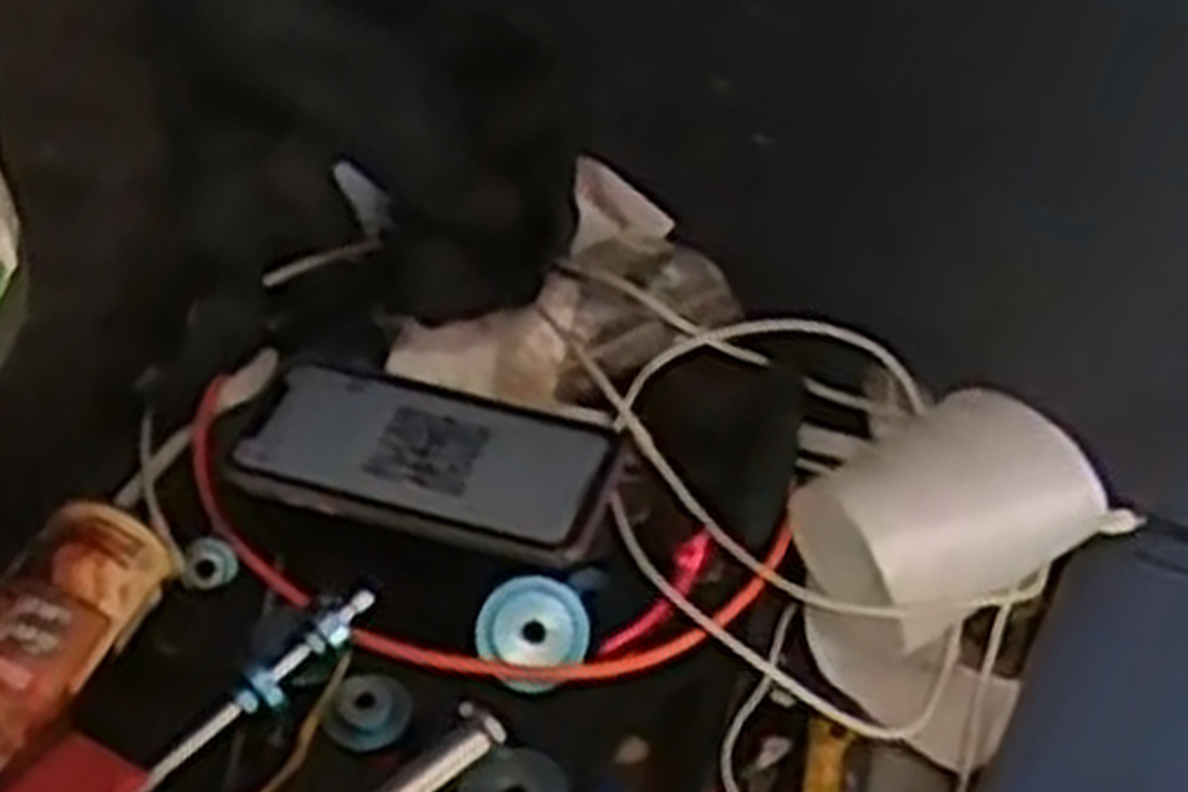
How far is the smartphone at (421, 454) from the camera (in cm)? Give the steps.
Opposite edges: (253, 420), (606, 505)
Physical size across the view ≈ 14.5 cm
Apparent size = sqrt((606 - 253)^2 + (505 - 420)^2) = 363 px
Focal length ≈ 1780 px
Depth = focal length * physical size / apparent size = 1780 * 14.5 / 363 = 71.1 cm
